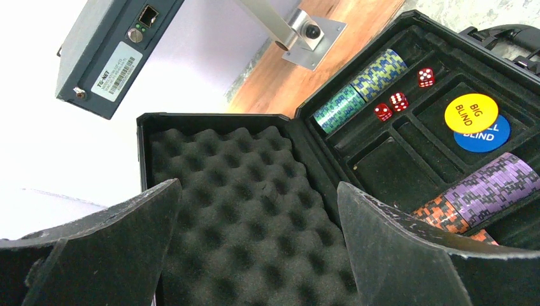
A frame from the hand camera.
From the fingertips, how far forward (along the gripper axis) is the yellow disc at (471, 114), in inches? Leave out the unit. 5.8
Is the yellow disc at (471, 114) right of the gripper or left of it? right
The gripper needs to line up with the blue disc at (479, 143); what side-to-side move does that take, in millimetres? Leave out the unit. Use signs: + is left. -231
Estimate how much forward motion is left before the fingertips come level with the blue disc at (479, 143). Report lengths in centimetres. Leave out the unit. 11.6
